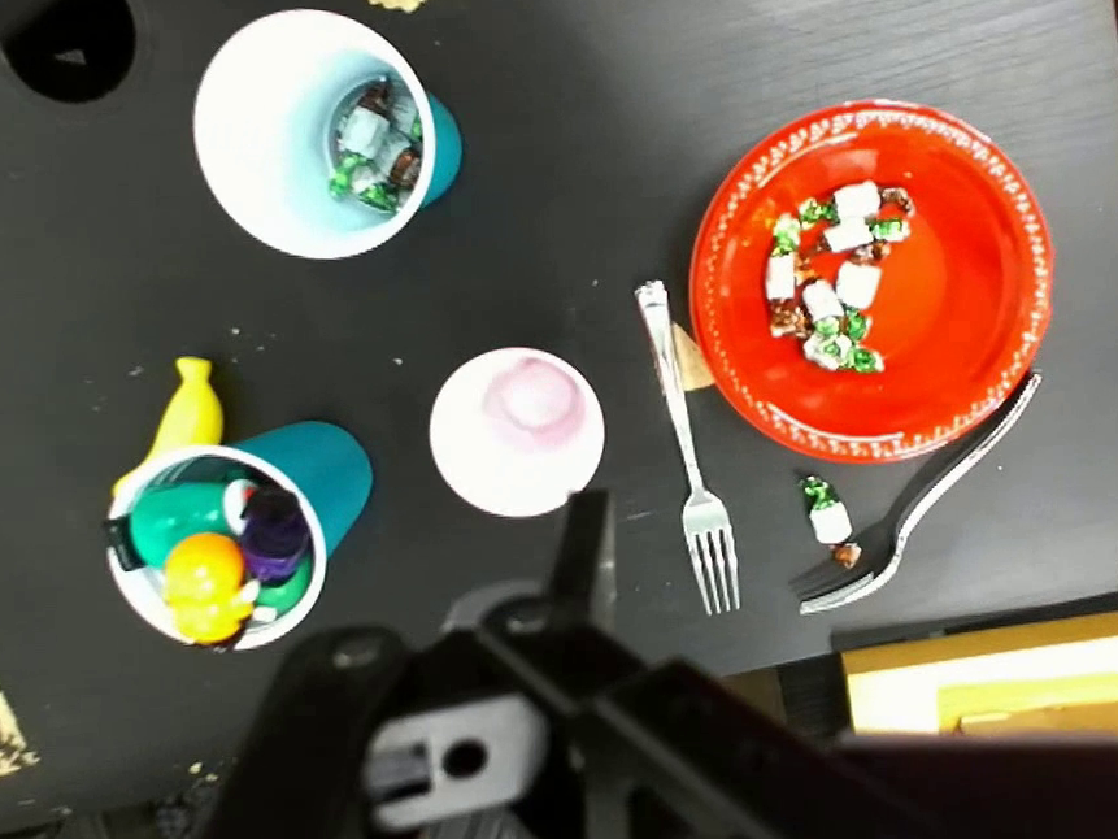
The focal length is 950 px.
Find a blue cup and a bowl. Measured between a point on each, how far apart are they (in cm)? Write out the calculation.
Blue cup: pixel (261, 135), depth ≈ 42.2 cm
Bowl: pixel (969, 265), depth ≈ 49.7 cm
Gap across the image ≈ 33.8 cm
Depth gap = 49.7 - 42.2 = 7.5 cm
Total distance = √(gap across the image² + depth gap²) = √(33.8² + 7.5²) = 34.6 cm
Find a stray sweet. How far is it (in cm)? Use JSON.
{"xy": [830, 525], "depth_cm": 54.6}
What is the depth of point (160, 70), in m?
0.495
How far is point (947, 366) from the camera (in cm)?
50.3
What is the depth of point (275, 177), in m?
0.431
